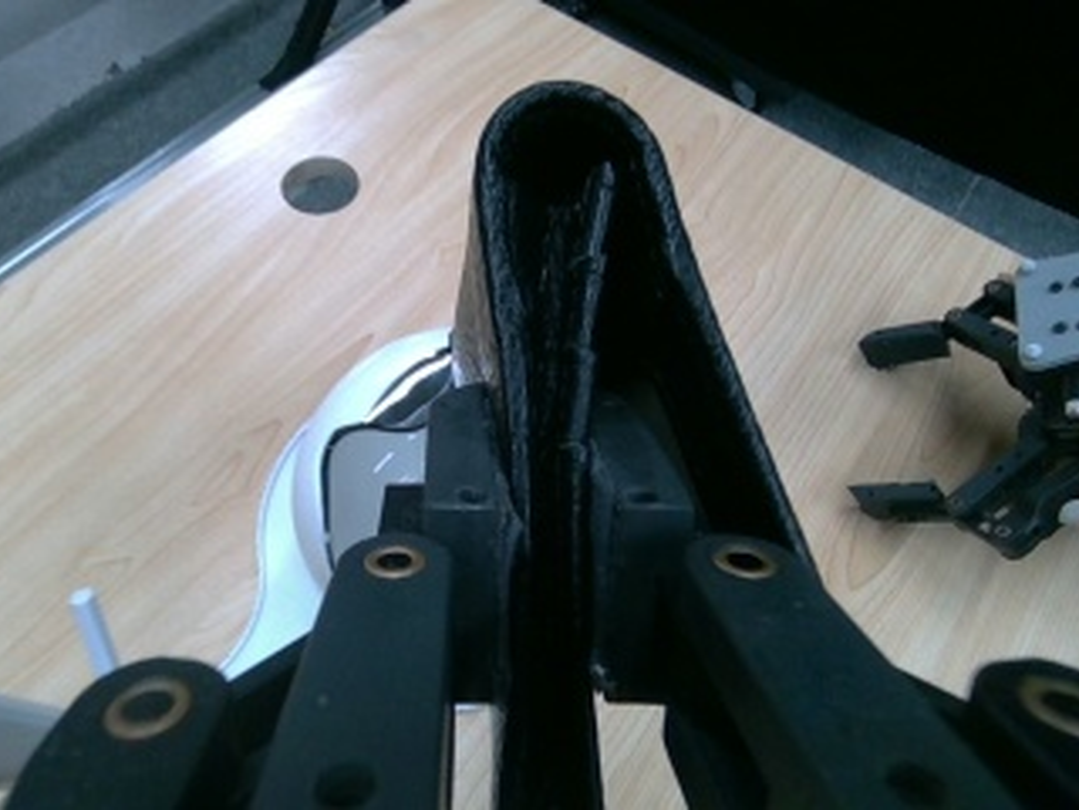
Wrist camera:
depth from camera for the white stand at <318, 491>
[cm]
About 26.0 centimeters.

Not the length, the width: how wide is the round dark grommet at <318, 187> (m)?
About 0.049 meters.

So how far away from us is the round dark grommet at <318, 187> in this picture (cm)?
About 46.5 centimeters.

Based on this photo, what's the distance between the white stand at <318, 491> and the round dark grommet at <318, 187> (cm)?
About 26.8 centimeters.

